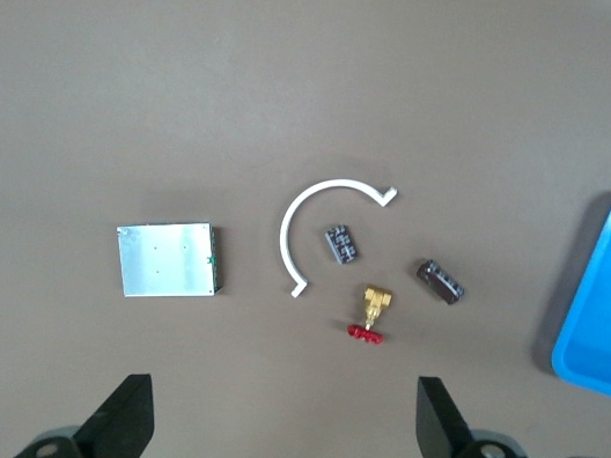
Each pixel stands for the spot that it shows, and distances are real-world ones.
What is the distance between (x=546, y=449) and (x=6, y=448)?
829 millimetres

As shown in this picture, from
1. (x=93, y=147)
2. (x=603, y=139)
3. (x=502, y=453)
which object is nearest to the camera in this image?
(x=502, y=453)

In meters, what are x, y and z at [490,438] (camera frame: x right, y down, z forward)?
(0.046, 0.052, 0.109)

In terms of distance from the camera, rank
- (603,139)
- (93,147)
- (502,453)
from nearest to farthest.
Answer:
(502,453)
(603,139)
(93,147)

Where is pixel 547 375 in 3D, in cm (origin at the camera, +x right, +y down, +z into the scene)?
(34.1, 20.6, 61.9)

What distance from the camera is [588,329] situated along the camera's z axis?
1.979ft

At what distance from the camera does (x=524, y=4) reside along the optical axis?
0.566 m

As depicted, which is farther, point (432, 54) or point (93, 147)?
point (93, 147)

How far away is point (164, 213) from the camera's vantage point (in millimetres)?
644

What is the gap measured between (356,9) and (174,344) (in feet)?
1.755

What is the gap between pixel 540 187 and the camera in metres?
0.590

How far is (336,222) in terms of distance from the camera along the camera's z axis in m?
0.622

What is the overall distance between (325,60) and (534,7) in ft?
0.897

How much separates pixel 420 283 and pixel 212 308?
0.300 m

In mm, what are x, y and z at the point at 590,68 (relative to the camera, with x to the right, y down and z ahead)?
(367, -206, 567)

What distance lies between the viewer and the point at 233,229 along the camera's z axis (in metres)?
0.637

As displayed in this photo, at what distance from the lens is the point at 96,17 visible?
621 millimetres

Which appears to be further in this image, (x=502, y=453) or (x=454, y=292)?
(x=454, y=292)

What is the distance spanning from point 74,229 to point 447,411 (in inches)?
25.91

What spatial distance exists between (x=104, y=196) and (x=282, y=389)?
0.383 metres

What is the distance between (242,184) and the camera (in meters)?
0.629

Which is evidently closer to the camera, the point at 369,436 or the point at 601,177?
the point at 601,177

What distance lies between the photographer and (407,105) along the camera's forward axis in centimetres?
59.5
